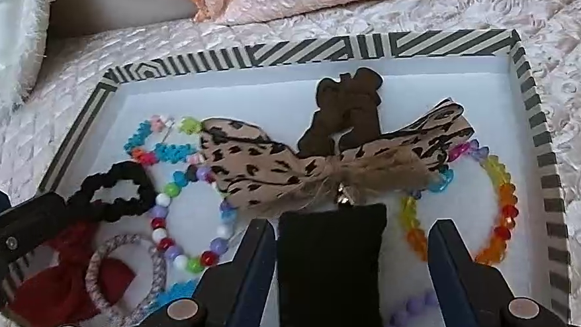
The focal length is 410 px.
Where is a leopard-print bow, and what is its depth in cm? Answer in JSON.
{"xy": [255, 170], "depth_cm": 21.4}
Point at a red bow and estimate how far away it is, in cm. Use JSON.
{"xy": [52, 298], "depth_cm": 18.4}
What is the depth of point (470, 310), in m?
0.077
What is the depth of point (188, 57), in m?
0.297
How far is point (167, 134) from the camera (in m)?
0.294
